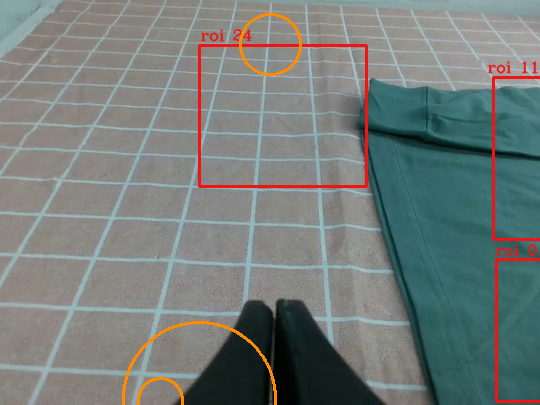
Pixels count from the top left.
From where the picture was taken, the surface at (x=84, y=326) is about 0.27m away.
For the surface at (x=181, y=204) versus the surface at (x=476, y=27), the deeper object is the surface at (x=476, y=27).
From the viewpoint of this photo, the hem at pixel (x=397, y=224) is 0.34m away.
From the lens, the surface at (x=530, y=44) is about 0.62m away.
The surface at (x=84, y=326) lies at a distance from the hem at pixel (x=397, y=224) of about 0.21m.
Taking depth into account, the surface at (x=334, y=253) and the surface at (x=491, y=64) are 0.37m apart.
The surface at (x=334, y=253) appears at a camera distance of 0.32m.
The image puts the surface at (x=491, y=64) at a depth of 0.57m.
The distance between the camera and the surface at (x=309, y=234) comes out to 0.34m.
